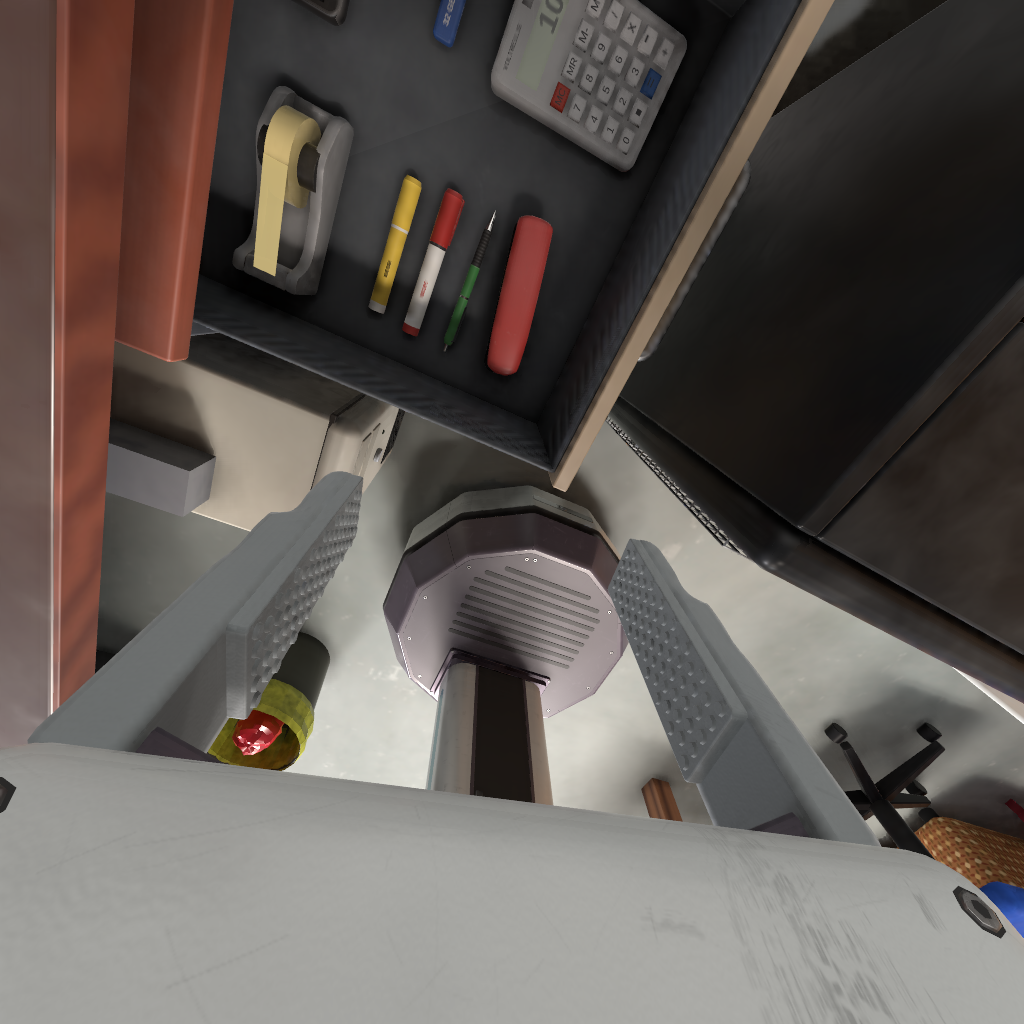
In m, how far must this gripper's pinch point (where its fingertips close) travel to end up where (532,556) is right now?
0.65

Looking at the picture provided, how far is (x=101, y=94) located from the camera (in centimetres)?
14.7

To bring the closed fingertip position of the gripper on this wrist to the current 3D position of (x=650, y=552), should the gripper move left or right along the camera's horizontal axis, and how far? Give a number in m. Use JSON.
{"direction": "right", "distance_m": 0.050}

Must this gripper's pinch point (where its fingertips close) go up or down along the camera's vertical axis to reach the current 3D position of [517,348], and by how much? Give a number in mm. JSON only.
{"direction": "up", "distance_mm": 168}

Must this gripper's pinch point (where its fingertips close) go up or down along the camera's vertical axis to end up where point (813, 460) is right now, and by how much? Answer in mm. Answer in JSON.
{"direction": "up", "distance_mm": 35}

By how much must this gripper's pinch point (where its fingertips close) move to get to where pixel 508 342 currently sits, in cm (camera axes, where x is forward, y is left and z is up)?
(27.5, -0.2, 17.3)

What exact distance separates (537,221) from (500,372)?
0.14 meters

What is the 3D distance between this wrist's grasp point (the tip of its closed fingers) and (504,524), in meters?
0.67

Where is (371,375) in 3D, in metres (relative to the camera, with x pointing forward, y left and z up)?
(0.387, 0.126, 0.122)

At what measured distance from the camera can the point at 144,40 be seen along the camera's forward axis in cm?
21.7

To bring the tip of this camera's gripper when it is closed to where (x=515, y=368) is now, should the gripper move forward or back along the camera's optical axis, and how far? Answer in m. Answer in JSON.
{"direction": "forward", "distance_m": 0.289}

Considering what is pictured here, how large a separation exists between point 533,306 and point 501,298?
0.103ft

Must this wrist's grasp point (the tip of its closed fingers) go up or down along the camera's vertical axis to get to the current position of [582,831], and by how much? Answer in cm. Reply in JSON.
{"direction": "down", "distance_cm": 2.5}

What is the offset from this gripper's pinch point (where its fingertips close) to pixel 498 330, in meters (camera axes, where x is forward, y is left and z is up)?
(0.272, 0.007, 0.183)

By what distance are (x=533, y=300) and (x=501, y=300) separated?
31 mm

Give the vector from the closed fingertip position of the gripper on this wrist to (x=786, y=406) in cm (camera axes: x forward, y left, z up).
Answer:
(12.0, -17.5, 7.2)

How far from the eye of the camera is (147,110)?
8.99 inches

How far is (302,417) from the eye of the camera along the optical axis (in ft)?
1.62

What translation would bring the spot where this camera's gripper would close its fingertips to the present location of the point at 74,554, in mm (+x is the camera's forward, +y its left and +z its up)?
(71, 215, -14)

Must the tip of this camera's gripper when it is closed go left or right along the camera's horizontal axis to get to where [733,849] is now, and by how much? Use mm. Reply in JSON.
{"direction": "right", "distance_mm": 29}
